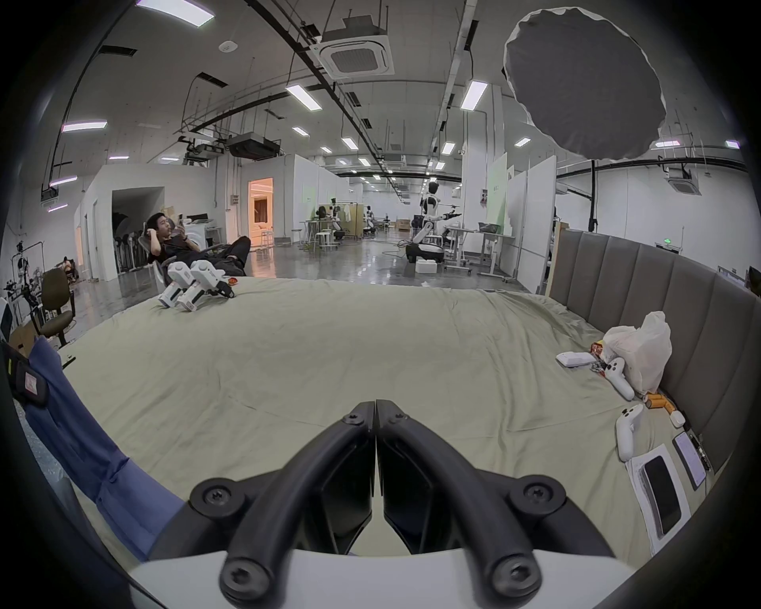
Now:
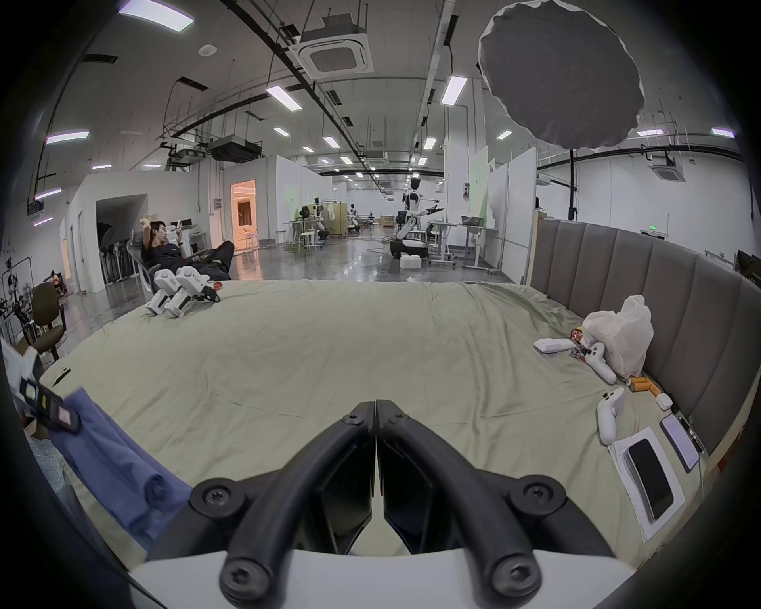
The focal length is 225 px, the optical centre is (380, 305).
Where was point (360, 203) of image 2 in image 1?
[376, 205]
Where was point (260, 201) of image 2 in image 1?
[277, 199]
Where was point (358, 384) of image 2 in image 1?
[381, 393]
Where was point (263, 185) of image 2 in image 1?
[280, 184]
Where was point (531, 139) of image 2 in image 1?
[551, 148]
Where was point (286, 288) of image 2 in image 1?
[303, 287]
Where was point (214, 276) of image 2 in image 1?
[229, 271]
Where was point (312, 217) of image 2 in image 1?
[328, 217]
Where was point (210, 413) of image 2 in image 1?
[222, 416]
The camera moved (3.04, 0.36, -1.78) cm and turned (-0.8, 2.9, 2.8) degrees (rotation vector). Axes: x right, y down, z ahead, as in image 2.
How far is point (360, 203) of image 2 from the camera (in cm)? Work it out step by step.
Same point in image 1: (376, 205)
Lens distortion: small
Corrected for the turn = (376, 205) rotated by (0.8, -2.9, -2.8) degrees = (360, 202)
Shift in y = 202 − 203 = -1 px, too small to triangulate
Depth ≈ 678.6 cm
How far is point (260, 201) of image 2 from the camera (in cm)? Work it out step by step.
Same point in image 1: (277, 199)
Lens distortion: too large to triangulate
Depth ≈ 590.5 cm
